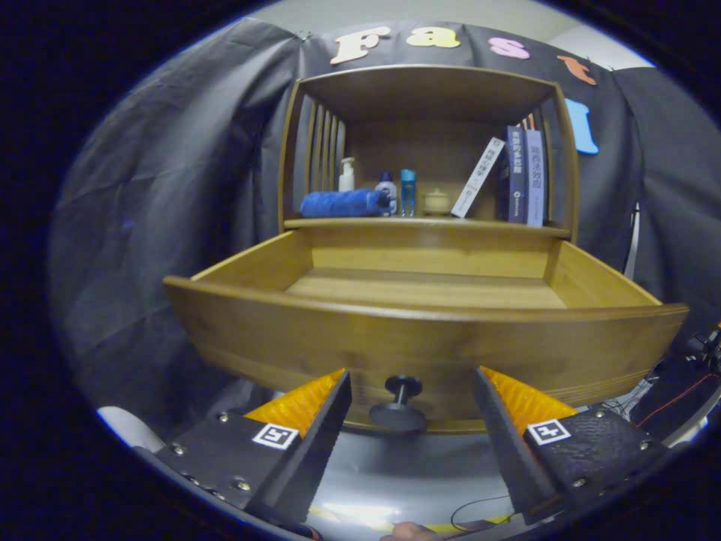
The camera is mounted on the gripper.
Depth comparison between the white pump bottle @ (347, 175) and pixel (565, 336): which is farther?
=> white pump bottle @ (347, 175)
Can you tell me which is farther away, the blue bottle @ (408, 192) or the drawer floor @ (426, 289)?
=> blue bottle
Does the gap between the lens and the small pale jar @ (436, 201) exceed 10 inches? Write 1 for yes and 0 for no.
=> 1
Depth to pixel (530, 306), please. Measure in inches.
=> 12.5
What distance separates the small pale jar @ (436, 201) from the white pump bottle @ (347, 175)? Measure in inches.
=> 10.2
